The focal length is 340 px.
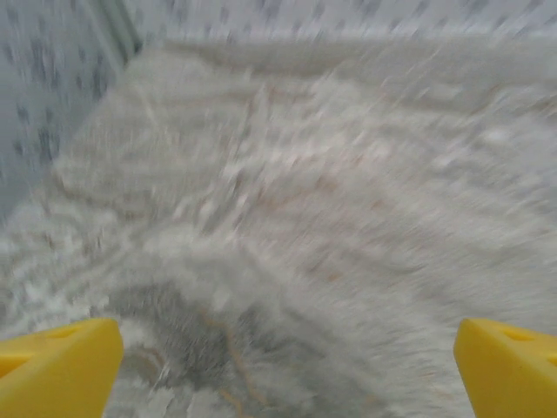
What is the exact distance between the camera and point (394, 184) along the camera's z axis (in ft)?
0.795

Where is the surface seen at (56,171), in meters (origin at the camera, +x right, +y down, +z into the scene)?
(-0.192, -0.032, 0.286)

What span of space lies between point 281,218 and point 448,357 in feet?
0.411

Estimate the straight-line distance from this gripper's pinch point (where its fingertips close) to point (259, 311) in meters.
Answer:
0.104

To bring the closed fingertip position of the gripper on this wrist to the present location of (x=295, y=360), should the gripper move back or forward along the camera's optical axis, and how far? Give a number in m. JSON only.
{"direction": "forward", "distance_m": 0.082}

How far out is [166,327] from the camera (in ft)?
0.629

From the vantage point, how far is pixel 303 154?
27.0 centimetres

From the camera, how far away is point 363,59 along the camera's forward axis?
0.352 meters

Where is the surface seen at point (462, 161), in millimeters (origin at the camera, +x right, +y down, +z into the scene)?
(133, -35, 250)

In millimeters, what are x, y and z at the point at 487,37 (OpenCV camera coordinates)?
(216, -182, 356)

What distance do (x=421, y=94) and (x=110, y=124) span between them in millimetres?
289

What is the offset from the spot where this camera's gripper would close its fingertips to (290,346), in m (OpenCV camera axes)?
(0.003, 0.037, 0.087)

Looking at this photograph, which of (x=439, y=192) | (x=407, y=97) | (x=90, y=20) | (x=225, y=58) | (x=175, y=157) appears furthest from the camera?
(x=90, y=20)

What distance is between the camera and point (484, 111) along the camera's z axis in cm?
28.2

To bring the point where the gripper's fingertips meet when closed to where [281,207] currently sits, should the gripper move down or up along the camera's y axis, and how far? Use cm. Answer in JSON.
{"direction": "up", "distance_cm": 3.6}

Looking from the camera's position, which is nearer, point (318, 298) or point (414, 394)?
point (414, 394)

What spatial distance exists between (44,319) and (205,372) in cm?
10.7

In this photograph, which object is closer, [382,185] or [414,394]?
[414,394]

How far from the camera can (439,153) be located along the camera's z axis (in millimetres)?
257

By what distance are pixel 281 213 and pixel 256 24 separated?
0.973ft

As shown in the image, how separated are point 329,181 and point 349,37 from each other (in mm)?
227

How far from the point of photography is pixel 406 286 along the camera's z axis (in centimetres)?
19.4

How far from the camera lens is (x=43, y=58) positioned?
346mm

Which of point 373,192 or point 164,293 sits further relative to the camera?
point 373,192

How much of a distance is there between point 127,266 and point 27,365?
0.163 metres

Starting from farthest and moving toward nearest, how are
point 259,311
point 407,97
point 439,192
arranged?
1. point 407,97
2. point 439,192
3. point 259,311

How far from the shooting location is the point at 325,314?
0.188 m
